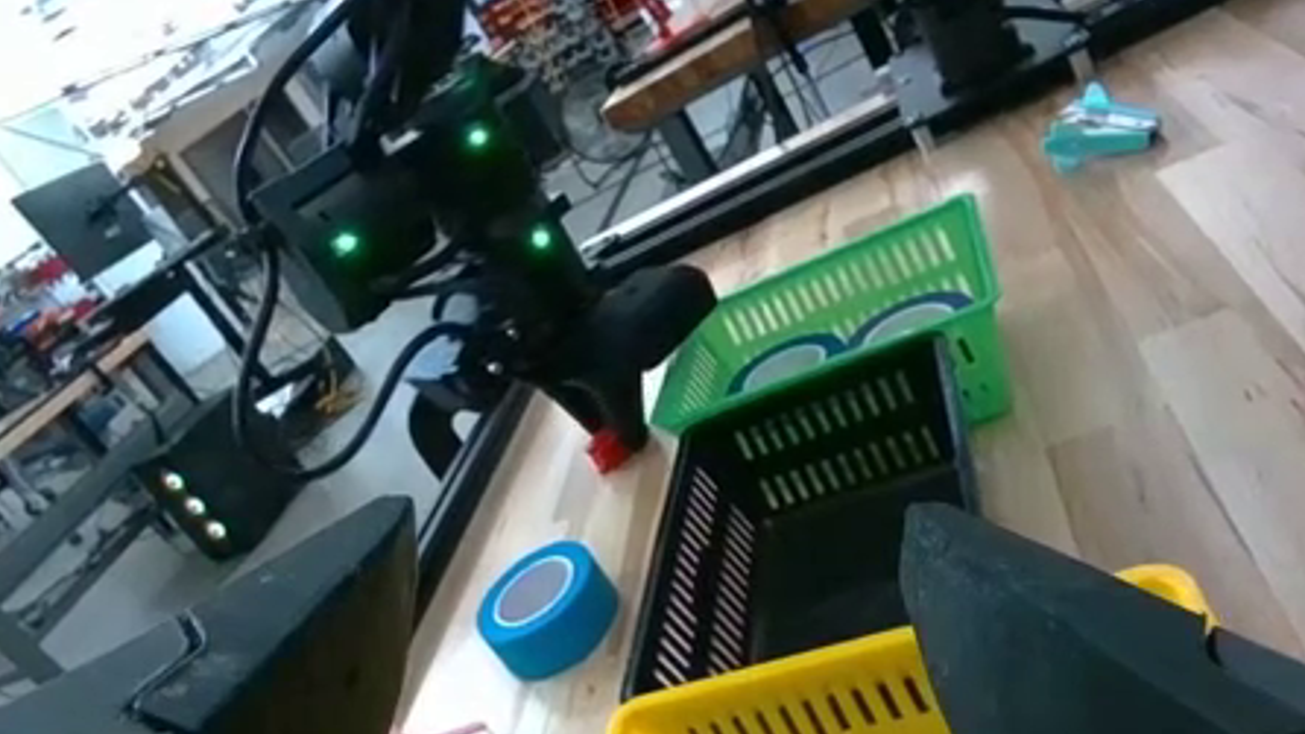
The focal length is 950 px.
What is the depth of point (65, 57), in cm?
406.0
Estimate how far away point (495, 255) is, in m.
0.46
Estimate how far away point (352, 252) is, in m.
0.42
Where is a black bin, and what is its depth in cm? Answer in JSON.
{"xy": [806, 472], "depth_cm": 39.8}
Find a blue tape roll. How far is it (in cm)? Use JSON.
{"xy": [548, 612], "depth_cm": 40.5}
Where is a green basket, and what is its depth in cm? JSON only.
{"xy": [923, 258], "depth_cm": 45.4}
